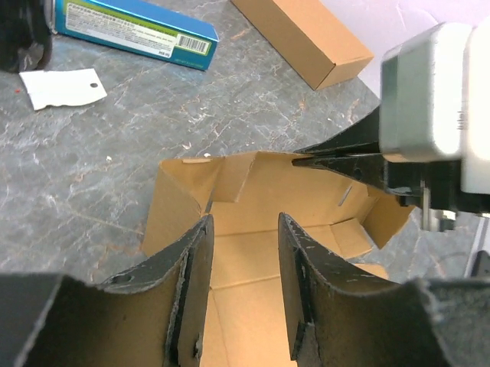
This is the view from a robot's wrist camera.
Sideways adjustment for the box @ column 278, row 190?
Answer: right by 3 centimetres
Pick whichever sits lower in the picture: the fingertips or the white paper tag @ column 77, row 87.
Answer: the fingertips
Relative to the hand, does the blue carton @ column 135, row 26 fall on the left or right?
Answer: left
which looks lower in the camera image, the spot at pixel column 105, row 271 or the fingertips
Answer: the spot at pixel column 105, row 271
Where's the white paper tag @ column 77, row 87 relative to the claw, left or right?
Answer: left
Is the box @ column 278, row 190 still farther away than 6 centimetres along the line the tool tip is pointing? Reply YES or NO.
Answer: YES
